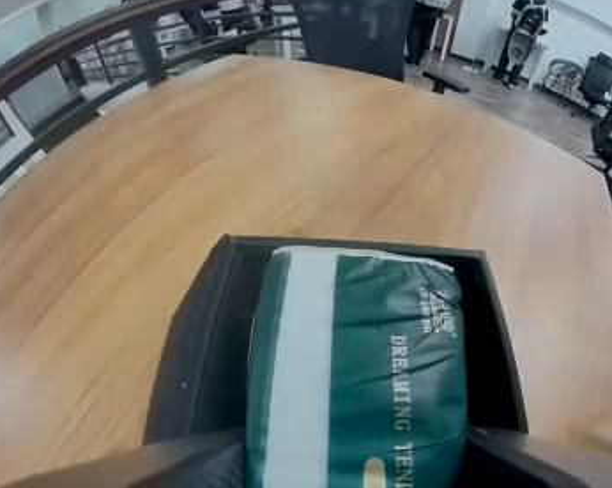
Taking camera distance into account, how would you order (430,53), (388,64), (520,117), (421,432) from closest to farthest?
(421,432) → (388,64) → (520,117) → (430,53)

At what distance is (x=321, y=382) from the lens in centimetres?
6.6

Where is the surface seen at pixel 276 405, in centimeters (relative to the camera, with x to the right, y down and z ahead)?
(-1.0, 4.4, 6.6)

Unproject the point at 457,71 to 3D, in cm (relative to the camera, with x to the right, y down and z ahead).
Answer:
(200.8, -258.7, 324.5)

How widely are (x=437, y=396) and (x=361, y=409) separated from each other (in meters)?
0.022

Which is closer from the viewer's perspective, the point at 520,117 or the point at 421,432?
the point at 421,432

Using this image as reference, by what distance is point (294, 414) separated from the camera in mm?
64

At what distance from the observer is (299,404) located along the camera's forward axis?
6.5 cm

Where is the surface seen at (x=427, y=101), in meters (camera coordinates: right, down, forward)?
(0.217, -0.281, 0.462)

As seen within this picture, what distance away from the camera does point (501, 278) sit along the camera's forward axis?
0.202 metres

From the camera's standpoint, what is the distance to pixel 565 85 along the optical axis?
2718 mm

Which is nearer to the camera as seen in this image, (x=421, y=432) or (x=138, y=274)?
(x=421, y=432)

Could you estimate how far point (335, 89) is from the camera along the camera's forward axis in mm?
497

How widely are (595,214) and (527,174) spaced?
120 mm

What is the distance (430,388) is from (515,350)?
0.539ft

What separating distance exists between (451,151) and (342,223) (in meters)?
0.222

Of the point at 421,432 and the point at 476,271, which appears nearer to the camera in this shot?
the point at 421,432

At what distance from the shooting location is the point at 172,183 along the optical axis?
1.060ft

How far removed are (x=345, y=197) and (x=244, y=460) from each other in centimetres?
25.3

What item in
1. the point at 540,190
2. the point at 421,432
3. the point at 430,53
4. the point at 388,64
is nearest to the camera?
the point at 421,432

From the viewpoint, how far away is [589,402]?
0.114 meters

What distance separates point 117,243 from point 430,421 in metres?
0.317

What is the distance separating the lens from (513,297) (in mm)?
187
